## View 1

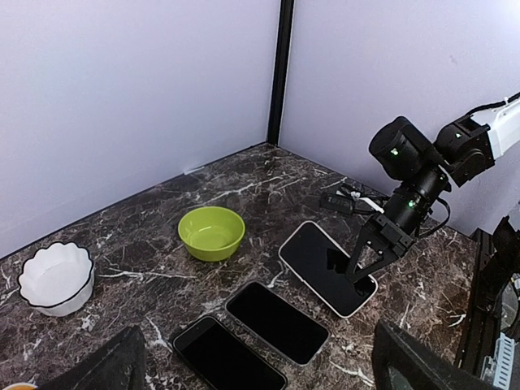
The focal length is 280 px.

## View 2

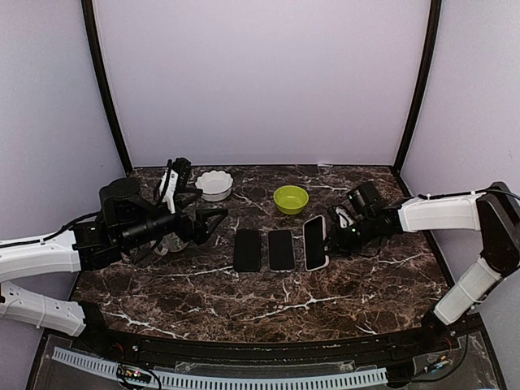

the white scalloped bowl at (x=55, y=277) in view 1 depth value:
37.8 cm
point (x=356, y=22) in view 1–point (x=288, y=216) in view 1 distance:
55.9 cm
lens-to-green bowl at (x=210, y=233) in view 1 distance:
50.7 cm
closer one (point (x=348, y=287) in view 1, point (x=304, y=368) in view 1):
point (x=304, y=368) in view 1
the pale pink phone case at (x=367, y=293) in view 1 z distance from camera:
36.5 cm
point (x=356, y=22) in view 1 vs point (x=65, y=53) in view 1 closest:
point (x=65, y=53) in view 1
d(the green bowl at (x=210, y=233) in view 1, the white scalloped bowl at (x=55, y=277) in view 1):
29.7 cm
